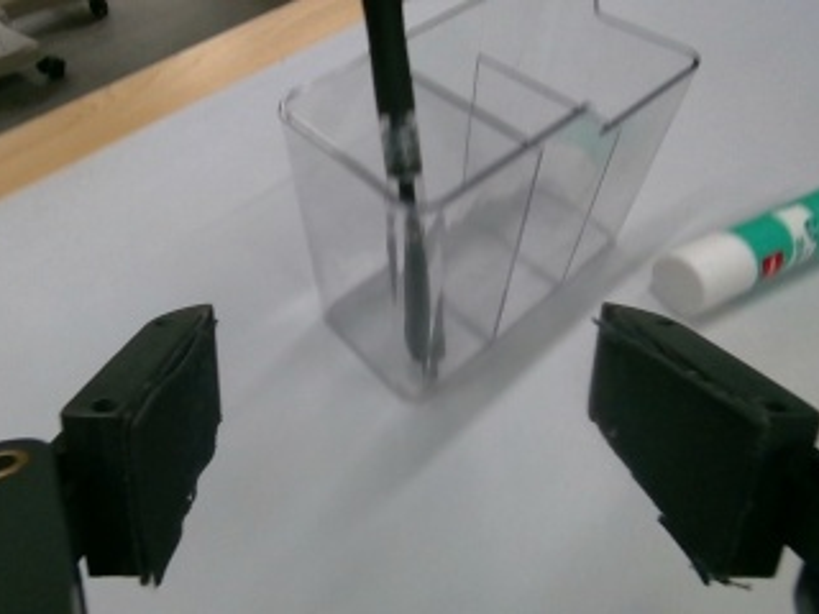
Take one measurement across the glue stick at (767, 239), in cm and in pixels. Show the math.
Real size ≈ 2.2 cm
Endpoints: (757, 217), (782, 270)
Size in the image = √((782 - 757)² + (270 - 217)²) = 59 px
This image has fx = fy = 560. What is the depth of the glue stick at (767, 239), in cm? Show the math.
Distance from the camera = focal length × real size / size in the image = 560 × 2.2 / 59 = 20.9 cm
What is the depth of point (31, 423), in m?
0.21
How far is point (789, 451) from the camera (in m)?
0.06
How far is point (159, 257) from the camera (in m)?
0.26
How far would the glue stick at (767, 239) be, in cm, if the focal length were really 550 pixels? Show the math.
Distance from the camera = focal length × real size / size in the image = 550 × 2.2 / 59 = 20.5 cm
